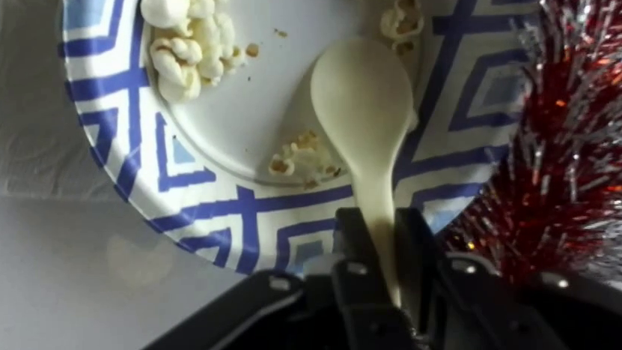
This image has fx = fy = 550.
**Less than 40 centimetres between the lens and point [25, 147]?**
yes

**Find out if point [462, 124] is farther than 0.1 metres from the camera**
yes

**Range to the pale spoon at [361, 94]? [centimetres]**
approx. 19.3 centimetres

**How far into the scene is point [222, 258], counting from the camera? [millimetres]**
approx. 181 millimetres

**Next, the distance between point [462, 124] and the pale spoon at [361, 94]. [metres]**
approx. 0.038 metres

